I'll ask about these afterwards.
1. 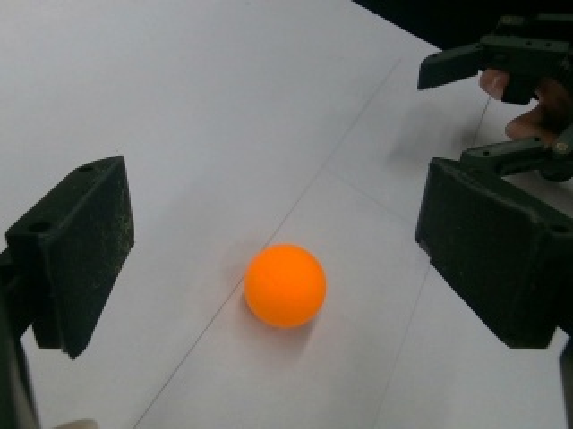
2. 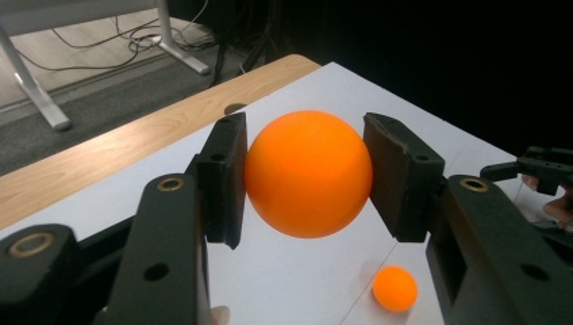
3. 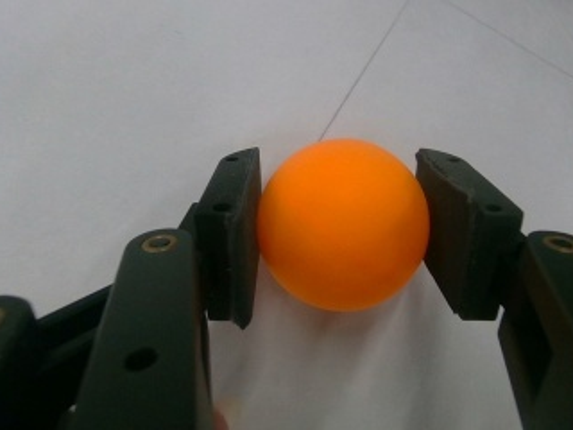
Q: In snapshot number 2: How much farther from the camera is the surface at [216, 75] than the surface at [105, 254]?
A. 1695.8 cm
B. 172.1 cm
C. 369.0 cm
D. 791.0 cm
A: B
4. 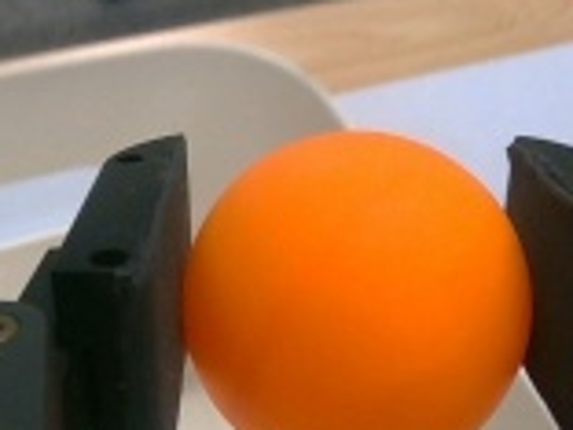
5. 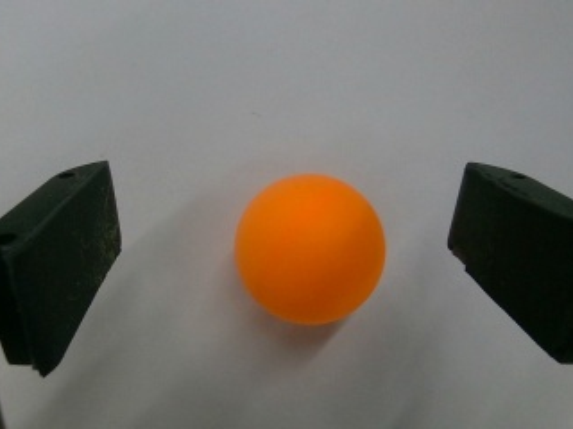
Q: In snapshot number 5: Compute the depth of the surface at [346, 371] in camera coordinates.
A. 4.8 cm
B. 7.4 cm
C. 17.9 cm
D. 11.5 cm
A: D
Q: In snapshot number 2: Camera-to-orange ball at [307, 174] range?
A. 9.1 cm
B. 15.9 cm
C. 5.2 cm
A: A
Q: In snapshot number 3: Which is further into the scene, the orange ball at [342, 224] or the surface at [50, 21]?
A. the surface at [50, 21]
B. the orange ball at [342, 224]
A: A
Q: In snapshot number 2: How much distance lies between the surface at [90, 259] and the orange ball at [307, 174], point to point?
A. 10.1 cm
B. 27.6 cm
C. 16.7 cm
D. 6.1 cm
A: D
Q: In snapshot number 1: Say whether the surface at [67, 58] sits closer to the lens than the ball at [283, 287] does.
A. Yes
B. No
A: B
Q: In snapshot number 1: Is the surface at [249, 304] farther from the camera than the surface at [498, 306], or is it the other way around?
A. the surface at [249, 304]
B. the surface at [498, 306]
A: A
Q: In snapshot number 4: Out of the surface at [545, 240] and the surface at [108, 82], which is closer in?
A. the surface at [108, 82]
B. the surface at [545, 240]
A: B
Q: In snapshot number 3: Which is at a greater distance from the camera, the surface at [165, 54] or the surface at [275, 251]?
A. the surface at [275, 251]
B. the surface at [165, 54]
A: B
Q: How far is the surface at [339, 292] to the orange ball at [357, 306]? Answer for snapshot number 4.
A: 0.3 cm
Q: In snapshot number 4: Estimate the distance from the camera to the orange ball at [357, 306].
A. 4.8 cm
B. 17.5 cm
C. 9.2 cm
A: C
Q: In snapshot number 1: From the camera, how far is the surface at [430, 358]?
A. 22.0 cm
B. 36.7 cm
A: A
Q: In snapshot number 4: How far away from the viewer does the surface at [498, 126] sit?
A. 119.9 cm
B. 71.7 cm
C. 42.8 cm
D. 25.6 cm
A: C
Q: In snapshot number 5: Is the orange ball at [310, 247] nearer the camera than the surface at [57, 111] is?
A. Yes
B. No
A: A
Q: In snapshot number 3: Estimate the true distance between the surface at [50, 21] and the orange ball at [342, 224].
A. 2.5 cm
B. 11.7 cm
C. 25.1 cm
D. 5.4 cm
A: B
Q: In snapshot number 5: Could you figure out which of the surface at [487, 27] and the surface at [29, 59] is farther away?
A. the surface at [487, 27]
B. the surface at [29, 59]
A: A
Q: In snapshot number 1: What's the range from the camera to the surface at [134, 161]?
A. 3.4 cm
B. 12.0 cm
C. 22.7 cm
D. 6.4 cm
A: C
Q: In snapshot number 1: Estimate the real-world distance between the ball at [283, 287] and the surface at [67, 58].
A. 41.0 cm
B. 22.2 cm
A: B
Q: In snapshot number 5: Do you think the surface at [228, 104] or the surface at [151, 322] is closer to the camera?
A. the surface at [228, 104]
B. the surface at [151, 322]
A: B
